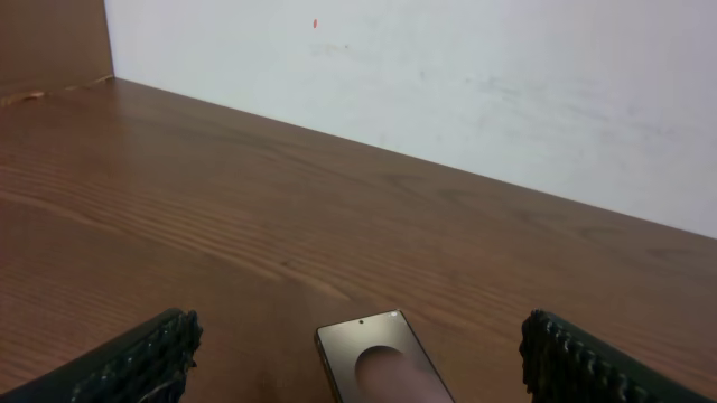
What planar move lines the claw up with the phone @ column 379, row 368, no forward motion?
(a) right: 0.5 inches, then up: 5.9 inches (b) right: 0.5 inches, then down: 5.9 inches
b
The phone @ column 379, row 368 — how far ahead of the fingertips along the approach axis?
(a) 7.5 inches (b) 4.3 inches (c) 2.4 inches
b
